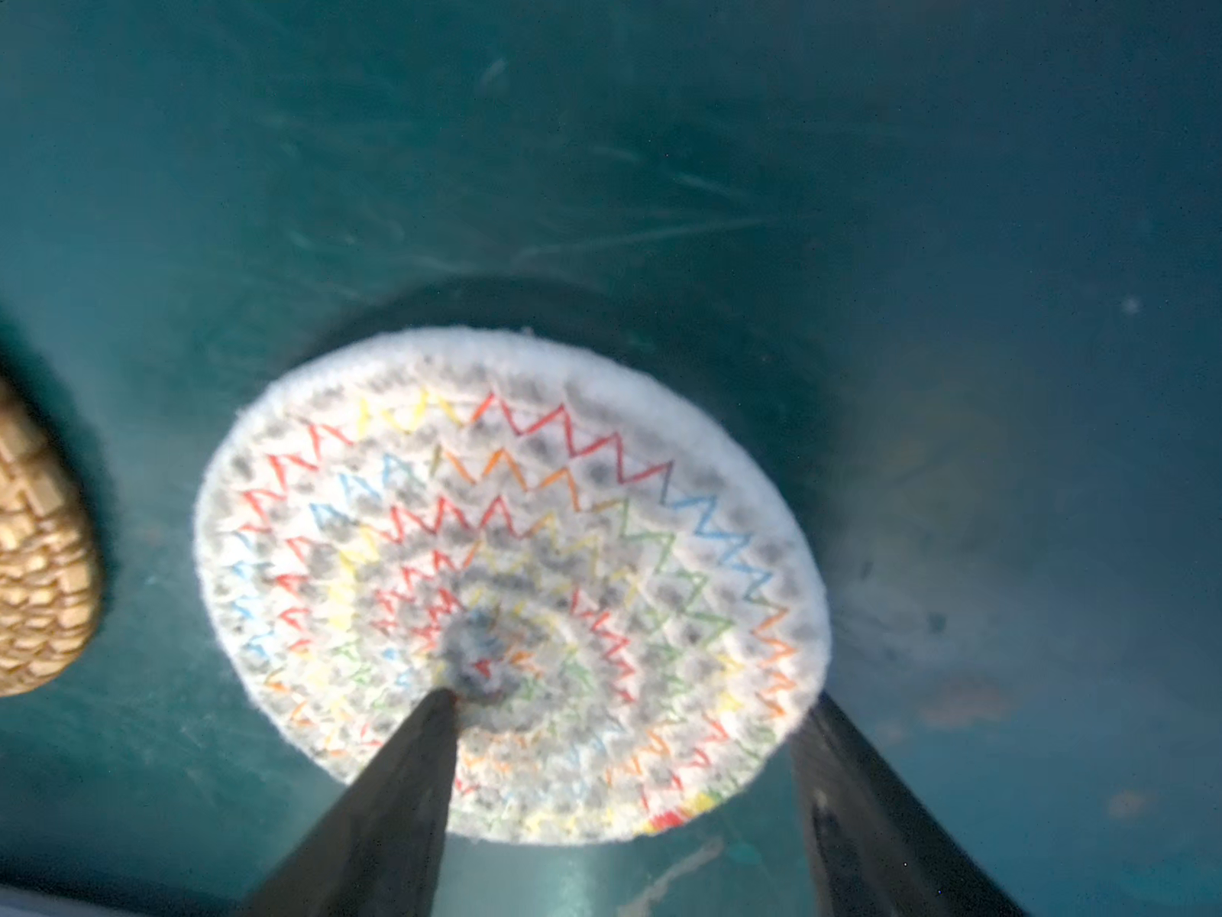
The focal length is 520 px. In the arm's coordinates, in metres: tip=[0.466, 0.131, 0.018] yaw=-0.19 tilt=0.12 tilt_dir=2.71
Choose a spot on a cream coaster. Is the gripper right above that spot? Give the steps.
Cream coaster: pixel (509, 556)
Spot straight below the gripper: (604, 716)
Error right in the image: about -0.014 m
Error up in the image: about 0.036 m
Image right, in the arm's axes = (cos(yaw), sin(yaw)) = (cos(-0.19), sin(-0.19)) = (0.982, -0.189)
Image up, in the arm's axes = (-sin(yaw), cos(yaw)) = (0.189, 0.982)
Move = error right * image right + error up * image up = -0.014 * (0.982, -0.189) + 0.036 * (0.189, 0.982) = (-0.007, 0.038) m
Goal = tip + move = (0.466, 0.131) + (-0.007, 0.038) = (0.459, 0.169) m
Length of the move = sqrt((-0.007)^2 + 0.038^2) = 0.039 m
Lined up (within 0.02 m)? 0.039 >= 0.02, so no
